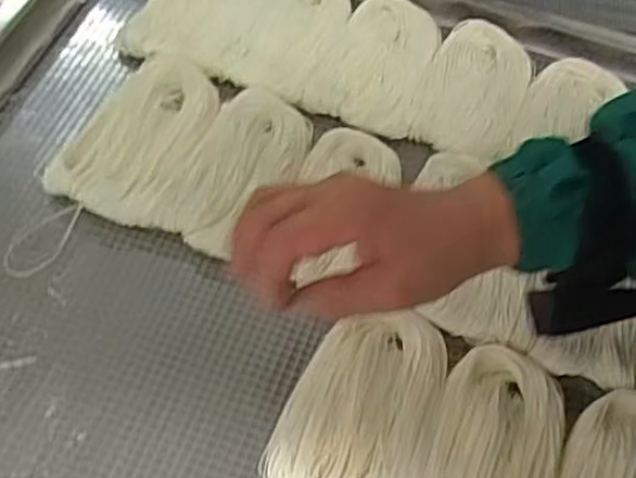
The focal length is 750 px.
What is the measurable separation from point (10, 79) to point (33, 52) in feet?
0.11

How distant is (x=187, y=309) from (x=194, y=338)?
0.02 m

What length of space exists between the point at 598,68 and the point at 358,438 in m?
0.39

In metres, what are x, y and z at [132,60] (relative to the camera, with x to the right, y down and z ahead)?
(-0.143, -0.139, 0.633)

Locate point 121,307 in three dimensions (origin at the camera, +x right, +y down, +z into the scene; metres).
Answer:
(-0.130, 0.047, 0.522)

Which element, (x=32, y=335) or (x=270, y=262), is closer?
(x=270, y=262)

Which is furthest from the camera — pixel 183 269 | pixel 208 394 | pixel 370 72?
pixel 370 72

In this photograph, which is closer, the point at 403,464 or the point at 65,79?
the point at 403,464

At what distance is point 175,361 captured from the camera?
1.638ft

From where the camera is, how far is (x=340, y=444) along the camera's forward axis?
44.9cm

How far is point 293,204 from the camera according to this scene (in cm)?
39.5

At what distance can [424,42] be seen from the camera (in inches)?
26.08

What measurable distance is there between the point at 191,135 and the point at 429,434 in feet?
0.95

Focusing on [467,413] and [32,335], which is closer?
[467,413]

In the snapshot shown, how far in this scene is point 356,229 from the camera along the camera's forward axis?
376mm

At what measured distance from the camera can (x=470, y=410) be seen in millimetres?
463

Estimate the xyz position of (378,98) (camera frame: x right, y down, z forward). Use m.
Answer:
(0.050, -0.112, 0.615)

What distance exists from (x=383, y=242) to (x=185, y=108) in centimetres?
28.3

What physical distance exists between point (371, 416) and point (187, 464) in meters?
0.11

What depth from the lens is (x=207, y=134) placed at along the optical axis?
597 millimetres

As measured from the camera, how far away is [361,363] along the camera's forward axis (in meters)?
0.48

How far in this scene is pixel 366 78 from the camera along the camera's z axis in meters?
0.62

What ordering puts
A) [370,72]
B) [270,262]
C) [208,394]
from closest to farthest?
[270,262], [208,394], [370,72]
